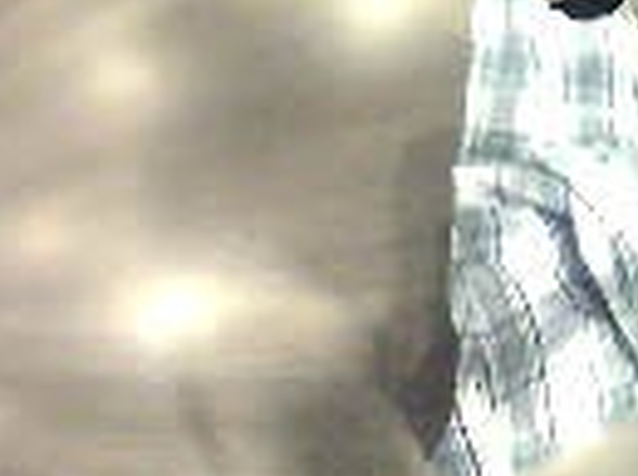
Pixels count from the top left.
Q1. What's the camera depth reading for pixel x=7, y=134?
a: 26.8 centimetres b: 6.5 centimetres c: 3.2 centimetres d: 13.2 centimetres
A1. a

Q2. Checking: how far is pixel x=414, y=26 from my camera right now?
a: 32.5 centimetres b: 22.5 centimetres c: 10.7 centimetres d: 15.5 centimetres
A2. b

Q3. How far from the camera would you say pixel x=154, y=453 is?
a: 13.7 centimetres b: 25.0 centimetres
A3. b

